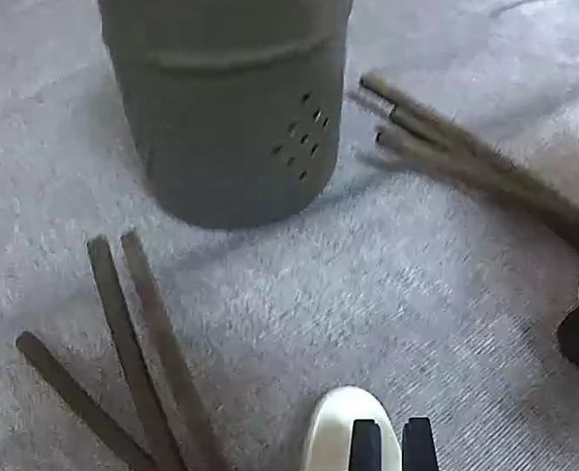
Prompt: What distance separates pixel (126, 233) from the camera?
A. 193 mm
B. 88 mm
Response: A. 193 mm

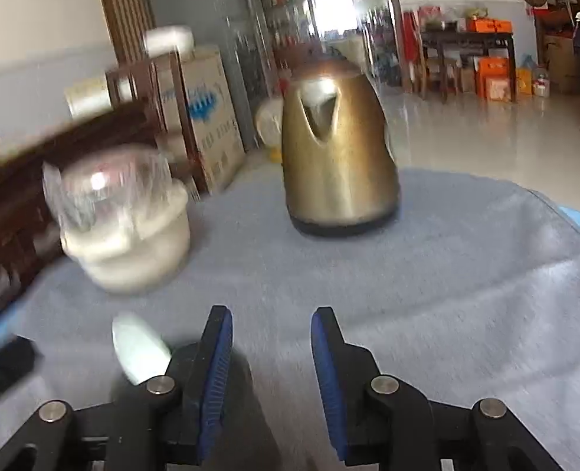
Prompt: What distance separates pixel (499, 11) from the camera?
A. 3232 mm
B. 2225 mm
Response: A. 3232 mm

